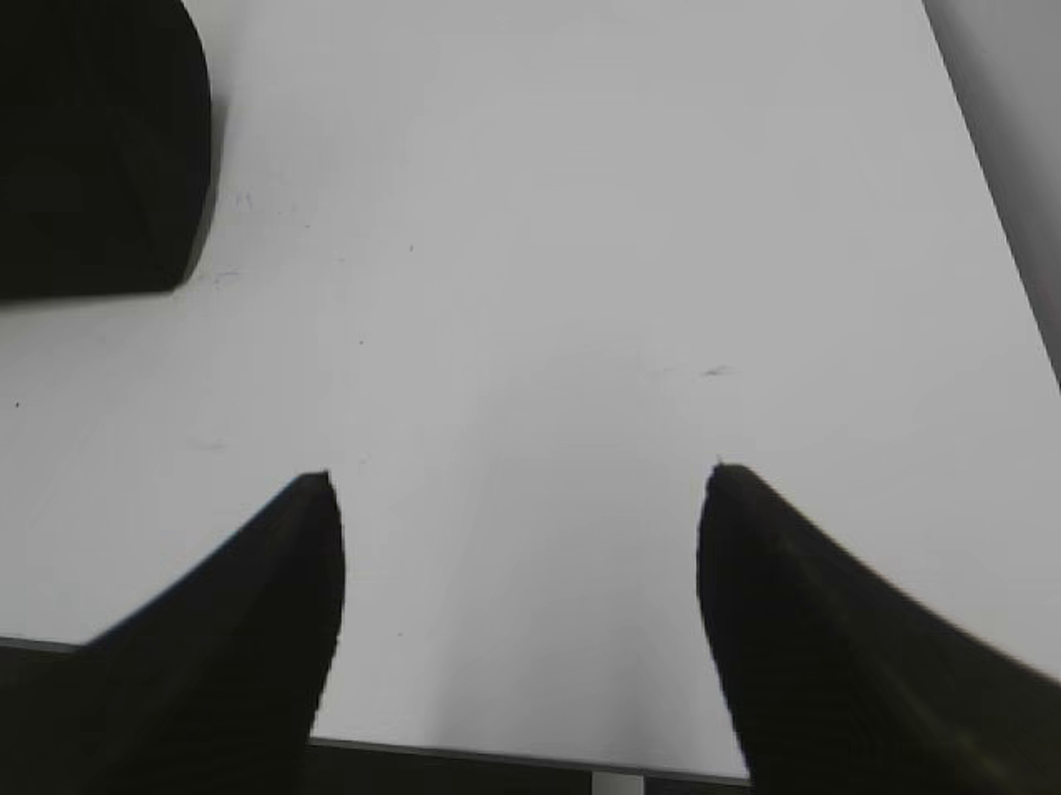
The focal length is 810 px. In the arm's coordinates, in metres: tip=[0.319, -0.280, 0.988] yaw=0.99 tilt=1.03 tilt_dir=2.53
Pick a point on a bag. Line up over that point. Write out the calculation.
Bag: pixel (100, 149)
Where the gripper would land: (485, 760)
Gap right in the image ≈ -0.159 m
Gap up in the image ≈ 0.211 m
Image right, in the arm's axes = (cos(yaw), sin(yaw)) = (cos(0.99), sin(0.99)) = (0.549, 0.836)
Image up, in the arm's axes = (-sin(yaw), cos(yaw)) = (-0.836, 0.549)
Move = gap right × image right + gap up × image up = -0.159 × (0.549, 0.836) + 0.211 × (-0.836, 0.549) = (-0.264, -0.017) m
Goal = tip + move = (0.319, -0.280) + (-0.264, -0.017) = (0.055, -0.297) m
Distance to move = √((-0.264)² + (-0.017)²) = 0.265 m
Lined up already (within 0.02 m)? 0.265 ≥ 0.02, so no
